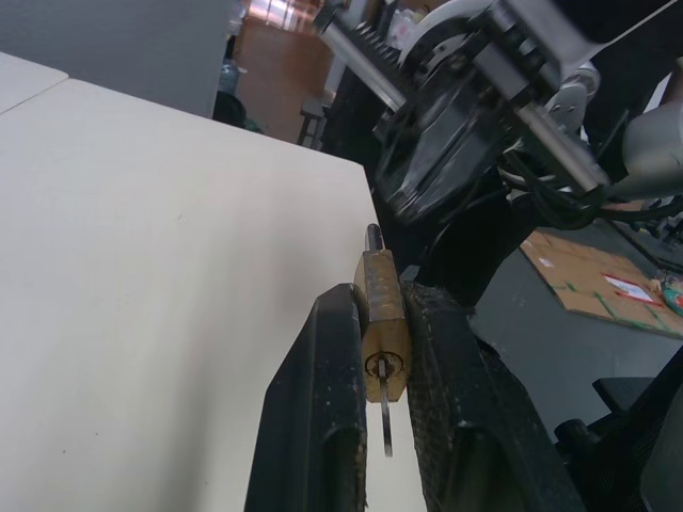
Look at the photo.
Compared with the brass padlock at (x=382, y=339), is point (x=149, y=444) closer to the camera? Reply YES or NO.
NO

What is the distance between the camera and point (x=130, y=288)? No need to be exact.
28cm

What's the depth of point (x=428, y=348) in this frame? No need to be exact.
7cm

